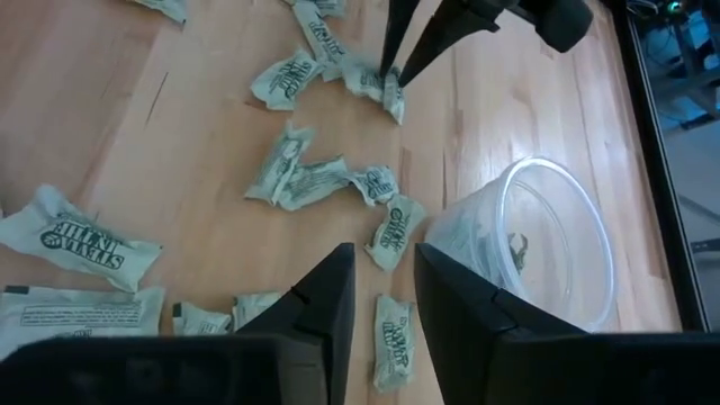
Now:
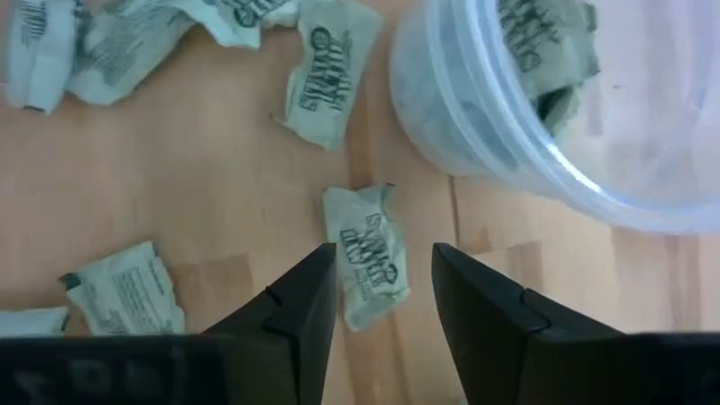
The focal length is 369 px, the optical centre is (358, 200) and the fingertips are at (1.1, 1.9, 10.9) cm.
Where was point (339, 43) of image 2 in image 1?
[404, 219]
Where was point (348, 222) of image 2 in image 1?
[389, 317]
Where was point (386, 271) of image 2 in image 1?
[403, 357]
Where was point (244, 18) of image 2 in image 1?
[371, 194]
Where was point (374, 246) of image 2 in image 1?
[399, 339]
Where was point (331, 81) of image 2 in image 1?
[396, 236]
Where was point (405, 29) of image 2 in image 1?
[441, 223]
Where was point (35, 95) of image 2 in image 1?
[274, 197]
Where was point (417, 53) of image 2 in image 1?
[442, 237]
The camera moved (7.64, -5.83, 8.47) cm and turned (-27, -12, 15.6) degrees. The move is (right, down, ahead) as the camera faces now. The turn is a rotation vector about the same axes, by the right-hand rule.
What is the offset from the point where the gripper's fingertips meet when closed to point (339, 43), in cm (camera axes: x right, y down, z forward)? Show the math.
Match in image 1: (404, 219)
Lens distortion: small
Corrected for the turn = (404, 219) rotated by (27, 12, -15.6) degrees = (473, 5)
Shift in x = 473 − 339 = 134 px
Pixels from centre = 473 − 358 = 115 px
Depth = (focal length × move right − pixels from centre × move ahead) ÷ shift = (369 × 7.64 − 115 × 8.47) ÷ 134 = (2819.16 − 974.05) ÷ 134 = 1845.11 ÷ 134 = 13.8 cm
Right of the camera = (x − centre x) × depth ÷ focal length = (339 − 358) × 13.8 ÷ 369 = -0.7 cm
Down from the camera = (y − centre y) × depth ÷ focal length = (43 − 200) × 13.8 ÷ 369 = -5.9 cm
From the fingertips = (right, down, depth) − fingertips = (-0.7, -5.9, 13.8) − (1.1, 1.9, 10.9) = (-1.8, -7.8, 2.9) cm
Would the fingertips close on that exact spot? no
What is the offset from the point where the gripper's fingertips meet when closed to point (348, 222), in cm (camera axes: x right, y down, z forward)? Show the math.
Match in image 1: (389, 317)
Lens distortion: small
Corrected for the turn = (389, 317) rotated by (27, 12, -15.6) degrees = (475, 118)
Shift in x = 475 − 348 = 127 px
Pixels from centre = 475 − 358 = 117 px
Depth = (focal length × move right − pixels from centre × move ahead) ÷ shift = (369 × 7.64 − 117 × 8.47) ÷ 127 = (2819.16 − 990.99) ÷ 127 = 1828.17 ÷ 127 = 14.4 cm
Right of the camera = (x − centre x) × depth ÷ focal length = (348 − 358) × 14.4 ÷ 369 = -0.4 cm
Down from the camera = (y − centre y) × depth ÷ focal length = (222 − 200) × 14.4 ÷ 369 = 0.9 cm
From the fingertips = (right, down, depth) − fingertips = (-0.4, 0.9, 14.4) − (1.1, 1.9, 10.9) = (-1.5, -1.0, 3.5) cm
Would the fingertips close on that exact spot? no
